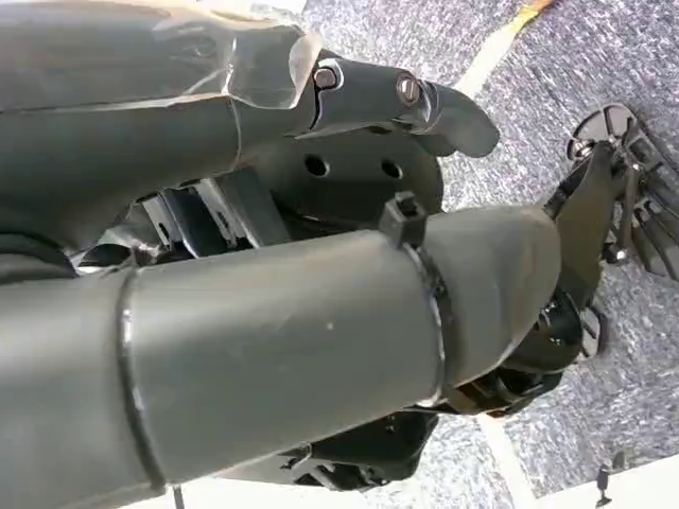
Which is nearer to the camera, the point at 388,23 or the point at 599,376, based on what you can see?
the point at 599,376

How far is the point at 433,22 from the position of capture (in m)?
0.620

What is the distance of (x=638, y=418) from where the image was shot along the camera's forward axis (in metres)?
0.434

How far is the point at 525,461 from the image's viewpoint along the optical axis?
547 millimetres

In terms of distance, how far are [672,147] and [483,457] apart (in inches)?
17.55

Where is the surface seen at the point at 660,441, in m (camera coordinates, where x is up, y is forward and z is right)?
(-0.187, 0.416, 0.319)

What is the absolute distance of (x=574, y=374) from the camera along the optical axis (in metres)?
0.491

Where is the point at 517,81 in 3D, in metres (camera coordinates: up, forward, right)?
(0.207, 0.522, 0.212)

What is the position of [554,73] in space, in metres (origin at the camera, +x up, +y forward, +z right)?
(0.202, 0.482, 0.239)

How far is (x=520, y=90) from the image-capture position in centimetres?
51.9

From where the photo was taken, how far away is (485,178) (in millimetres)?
568

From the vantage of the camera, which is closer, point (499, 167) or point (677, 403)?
point (677, 403)

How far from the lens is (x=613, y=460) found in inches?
18.01

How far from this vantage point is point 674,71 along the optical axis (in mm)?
384

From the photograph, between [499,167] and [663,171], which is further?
[499,167]

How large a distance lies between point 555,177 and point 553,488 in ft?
1.213

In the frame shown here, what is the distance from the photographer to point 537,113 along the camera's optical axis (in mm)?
502

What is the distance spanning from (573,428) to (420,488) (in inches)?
11.87

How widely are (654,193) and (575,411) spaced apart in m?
0.257

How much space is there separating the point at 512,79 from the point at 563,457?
0.455 metres

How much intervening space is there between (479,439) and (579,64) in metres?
0.484
